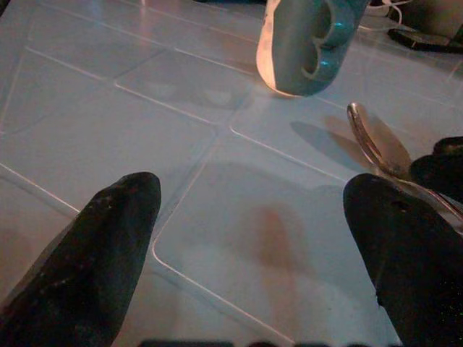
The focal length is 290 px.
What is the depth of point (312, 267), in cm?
12.4
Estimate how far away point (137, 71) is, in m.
0.236
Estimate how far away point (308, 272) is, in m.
0.123
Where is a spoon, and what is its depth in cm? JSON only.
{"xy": [372, 141], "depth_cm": 18.9}
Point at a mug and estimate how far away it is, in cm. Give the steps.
Pixel: (308, 44)
Edges: (257, 48), (348, 48)
Span in pixels = 348 - 257 = 91 px
Real span ~ 7.0 cm
Depth = focal length * real span / span in pixels = 290 * 7.0 / 91 = 22.3 cm
